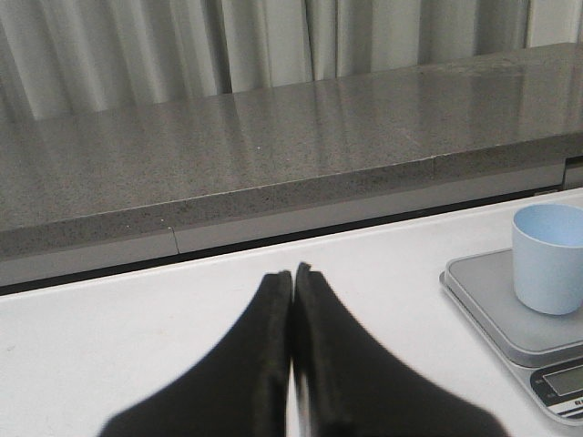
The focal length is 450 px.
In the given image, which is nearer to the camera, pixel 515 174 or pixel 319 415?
pixel 319 415

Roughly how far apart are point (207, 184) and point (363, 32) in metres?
0.769

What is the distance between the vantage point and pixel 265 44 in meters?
1.134

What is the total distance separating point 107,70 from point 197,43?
0.741ft

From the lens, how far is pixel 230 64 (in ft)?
3.707

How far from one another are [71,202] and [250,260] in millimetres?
260

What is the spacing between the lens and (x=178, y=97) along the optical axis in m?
1.165

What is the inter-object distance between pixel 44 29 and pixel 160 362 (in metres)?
0.910

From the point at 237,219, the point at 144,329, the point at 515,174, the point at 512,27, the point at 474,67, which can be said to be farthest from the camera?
the point at 512,27

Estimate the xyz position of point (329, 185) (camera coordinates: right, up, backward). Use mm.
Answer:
(51, 18, -616)

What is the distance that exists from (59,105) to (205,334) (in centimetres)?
86.4

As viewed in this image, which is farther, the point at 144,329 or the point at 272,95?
the point at 272,95

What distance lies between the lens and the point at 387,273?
0.556 m

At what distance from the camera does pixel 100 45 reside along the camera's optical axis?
106.2cm

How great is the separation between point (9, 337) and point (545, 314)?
0.576 metres

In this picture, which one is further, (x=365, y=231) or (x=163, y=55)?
(x=163, y=55)

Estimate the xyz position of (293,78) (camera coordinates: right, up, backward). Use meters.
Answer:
(0.004, 0.312, -1.168)

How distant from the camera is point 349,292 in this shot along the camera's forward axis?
0.531 metres

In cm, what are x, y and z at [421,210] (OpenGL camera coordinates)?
(19.4, -1.9, -67.2)

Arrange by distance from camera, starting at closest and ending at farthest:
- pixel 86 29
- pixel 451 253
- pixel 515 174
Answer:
pixel 451 253
pixel 515 174
pixel 86 29

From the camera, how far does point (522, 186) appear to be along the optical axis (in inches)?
26.96

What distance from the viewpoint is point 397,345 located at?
0.452 meters

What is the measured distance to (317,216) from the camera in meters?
0.642
